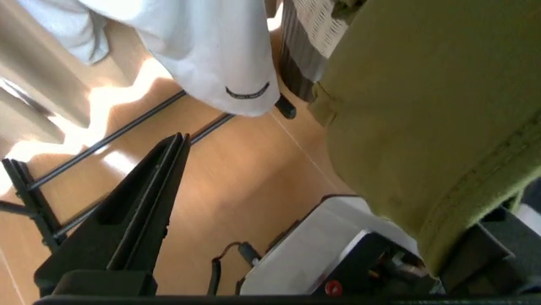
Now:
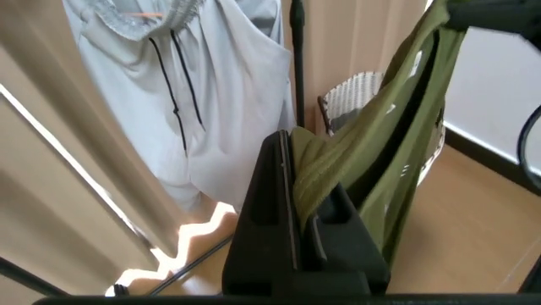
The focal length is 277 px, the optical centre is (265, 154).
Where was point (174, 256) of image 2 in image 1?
[85, 125]
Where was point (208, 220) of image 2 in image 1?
[131, 84]
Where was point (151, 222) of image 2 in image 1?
[31, 73]
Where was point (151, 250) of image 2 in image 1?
[50, 118]
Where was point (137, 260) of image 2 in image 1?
[31, 131]
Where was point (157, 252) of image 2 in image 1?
[59, 121]
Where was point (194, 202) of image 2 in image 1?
[95, 44]
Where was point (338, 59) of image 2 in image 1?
out of view
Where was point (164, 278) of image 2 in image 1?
[76, 153]
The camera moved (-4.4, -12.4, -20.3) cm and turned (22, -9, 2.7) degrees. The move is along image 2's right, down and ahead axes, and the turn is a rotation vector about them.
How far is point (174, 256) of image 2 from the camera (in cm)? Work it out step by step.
In image 1: (85, 125)
Lens distortion: small
Without the rotation = (85, 125) rotated by (-22, 9, -2.7) degrees = (138, 239)
Shift in x = 138 - 174 = -36 px
Pixels from centre = 138 - 265 = -127 px
Depth = (focal length · move right - pixels from centre · move ahead) / shift = (277 · (-4.4) - (-127) · (-20.3)) / (-36) = (-1218.8 - 2578.1) / (-36) = -3796.9 / (-36) = 105.5 cm
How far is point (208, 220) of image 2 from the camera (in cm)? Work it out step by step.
In image 1: (131, 84)
Lens distortion: small
Without the rotation = (131, 84) rotated by (-22, 9, -2.7) degrees = (183, 198)
Shift in x = 183 - 208 = -25 px
Pixels from centre = 183 - 265 = -82 px
Depth = (focal length · move right - pixels from centre · move ahead) / shift = (277 · (-4.4) - (-82) · (-20.3)) / (-25) = (-1218.8 - 1664.6) / (-25) = -2883.4 / (-25) = 115.3 cm
